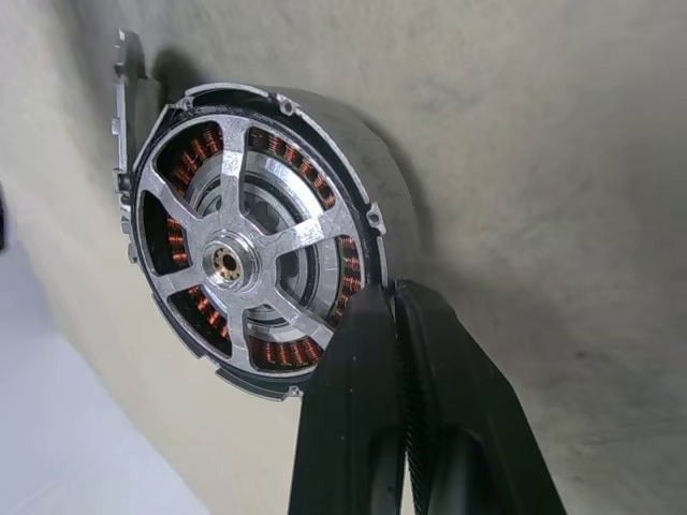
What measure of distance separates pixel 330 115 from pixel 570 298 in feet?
0.234

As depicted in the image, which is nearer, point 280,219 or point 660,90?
point 660,90

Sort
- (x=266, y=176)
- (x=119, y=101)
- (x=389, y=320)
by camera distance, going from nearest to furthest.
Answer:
(x=389, y=320)
(x=266, y=176)
(x=119, y=101)

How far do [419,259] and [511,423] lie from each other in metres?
0.059

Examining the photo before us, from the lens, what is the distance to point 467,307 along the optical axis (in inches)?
4.64

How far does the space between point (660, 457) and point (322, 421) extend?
0.090 meters

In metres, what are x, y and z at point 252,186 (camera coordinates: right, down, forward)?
(-0.025, -0.020, 0.113)

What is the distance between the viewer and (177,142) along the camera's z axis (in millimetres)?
121

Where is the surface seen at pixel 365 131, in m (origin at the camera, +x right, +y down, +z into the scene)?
(0.005, -0.033, 0.109)

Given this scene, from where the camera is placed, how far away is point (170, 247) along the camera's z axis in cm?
14.6

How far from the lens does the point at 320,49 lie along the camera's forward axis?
0.374 feet

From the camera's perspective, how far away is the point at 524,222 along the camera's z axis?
96mm

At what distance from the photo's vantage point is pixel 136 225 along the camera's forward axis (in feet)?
0.460

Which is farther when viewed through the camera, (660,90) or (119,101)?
(119,101)

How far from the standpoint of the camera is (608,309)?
0.092 m

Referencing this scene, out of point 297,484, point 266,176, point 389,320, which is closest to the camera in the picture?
point 297,484

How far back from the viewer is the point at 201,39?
147 millimetres

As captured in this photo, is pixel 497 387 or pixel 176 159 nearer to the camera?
pixel 497 387

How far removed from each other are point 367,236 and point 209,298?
0.209ft

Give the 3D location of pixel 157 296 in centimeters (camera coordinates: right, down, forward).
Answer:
(-6.4, 1.3, 14.5)

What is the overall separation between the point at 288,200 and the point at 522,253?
0.193 ft

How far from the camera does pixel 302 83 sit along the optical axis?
12.3cm

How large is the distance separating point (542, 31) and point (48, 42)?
262 mm
